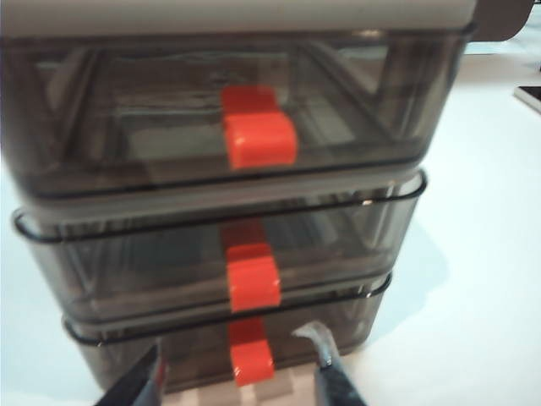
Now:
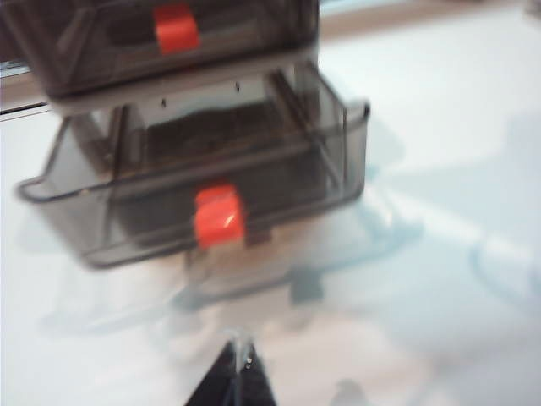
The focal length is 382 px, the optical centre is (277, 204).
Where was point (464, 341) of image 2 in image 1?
out of view
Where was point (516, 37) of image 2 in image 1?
[507, 124]
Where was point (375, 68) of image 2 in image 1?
hidden
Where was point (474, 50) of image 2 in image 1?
[470, 131]
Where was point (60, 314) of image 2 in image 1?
out of view
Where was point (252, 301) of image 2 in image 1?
out of view
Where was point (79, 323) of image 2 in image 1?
out of view
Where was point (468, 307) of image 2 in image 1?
out of view
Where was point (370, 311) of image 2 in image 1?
out of view
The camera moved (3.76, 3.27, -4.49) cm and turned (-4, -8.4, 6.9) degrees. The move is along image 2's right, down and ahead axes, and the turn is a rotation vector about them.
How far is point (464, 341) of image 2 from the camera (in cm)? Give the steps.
Match in image 1: out of view, so can't triangulate
Estimated depth: about 17.6 cm
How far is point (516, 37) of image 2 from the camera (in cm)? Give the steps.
Match in image 1: (507, 124)
Lens distortion: small
Corrected for the turn = (507, 124) rotated by (4, 8.4, -6.9) degrees = (582, 51)
Disparity in x = 582 - 516 = 66 px
Pixels from centre = 582 - 277 = 305 px
Depth = (focal length * move right - pixels from centre * move ahead) / disparity = (382 * 3.76 - 305 * (-4.49)) / 66 = (1436.32 - (-1369.45)) / 66 = 2805.77 / 66 = 42.5 cm
